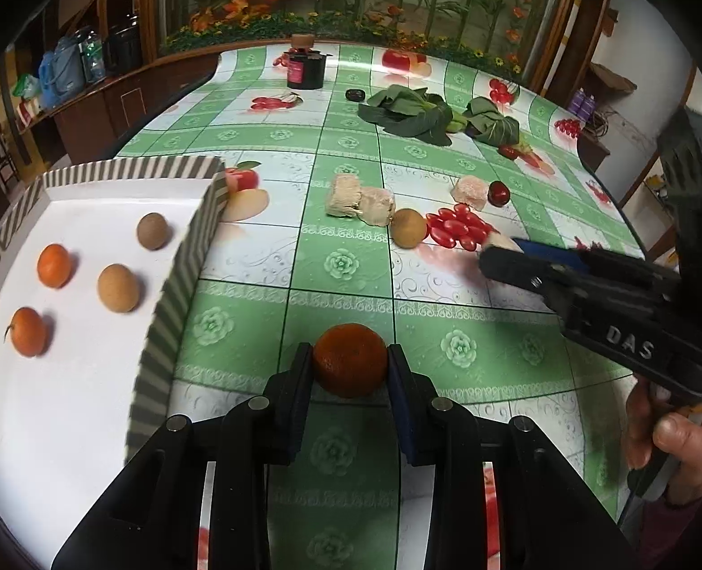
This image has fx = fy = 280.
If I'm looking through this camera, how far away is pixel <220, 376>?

11.8 cm

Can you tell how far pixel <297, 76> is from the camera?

31.7 cm

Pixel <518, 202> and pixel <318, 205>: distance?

20.7 cm

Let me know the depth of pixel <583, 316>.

7.1 cm

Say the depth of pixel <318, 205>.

19.1 cm

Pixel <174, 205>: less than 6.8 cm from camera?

No

